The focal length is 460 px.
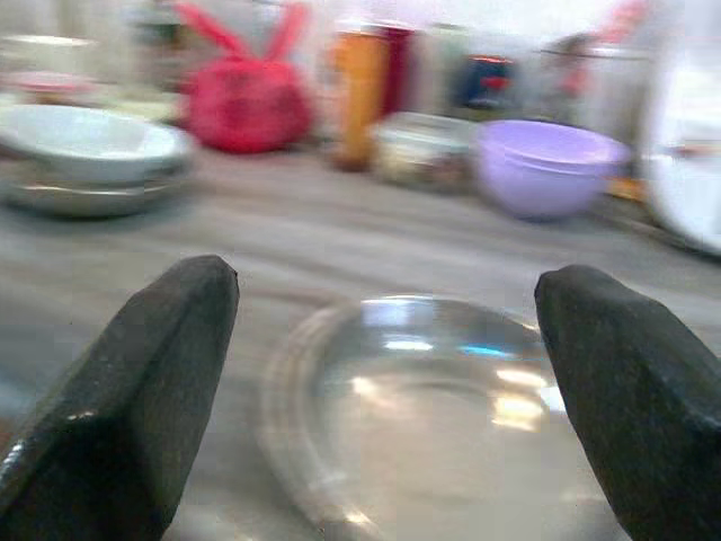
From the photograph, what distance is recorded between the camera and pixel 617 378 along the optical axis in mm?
68

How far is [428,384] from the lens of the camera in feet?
0.763

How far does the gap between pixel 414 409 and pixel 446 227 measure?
253 millimetres

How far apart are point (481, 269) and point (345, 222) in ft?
0.454

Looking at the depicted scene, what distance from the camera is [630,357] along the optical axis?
0.066m

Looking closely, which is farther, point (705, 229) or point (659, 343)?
point (705, 229)

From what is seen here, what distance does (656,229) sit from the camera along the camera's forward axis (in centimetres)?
43.8

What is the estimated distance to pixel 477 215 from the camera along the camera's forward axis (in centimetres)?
47.2

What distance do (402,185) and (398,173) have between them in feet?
0.067

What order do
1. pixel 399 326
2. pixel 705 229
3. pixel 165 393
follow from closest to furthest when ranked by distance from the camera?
1. pixel 165 393
2. pixel 399 326
3. pixel 705 229

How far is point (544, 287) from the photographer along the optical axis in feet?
0.318

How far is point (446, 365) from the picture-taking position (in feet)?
0.803

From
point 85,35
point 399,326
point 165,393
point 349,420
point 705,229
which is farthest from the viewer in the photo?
point 85,35

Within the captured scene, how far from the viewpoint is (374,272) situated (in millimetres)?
346

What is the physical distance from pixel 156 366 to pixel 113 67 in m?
0.945

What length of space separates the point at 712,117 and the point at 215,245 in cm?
47.2

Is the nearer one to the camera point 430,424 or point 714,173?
point 430,424

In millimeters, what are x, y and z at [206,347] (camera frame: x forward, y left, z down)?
(81, 27, 15)

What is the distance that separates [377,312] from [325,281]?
0.252ft

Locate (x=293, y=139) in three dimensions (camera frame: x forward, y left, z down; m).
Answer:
(0.628, 0.089, -0.171)

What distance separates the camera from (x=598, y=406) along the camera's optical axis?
0.074 meters

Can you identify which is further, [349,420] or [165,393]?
[349,420]

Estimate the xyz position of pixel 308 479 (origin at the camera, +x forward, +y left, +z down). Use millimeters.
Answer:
(176, 19, 83)
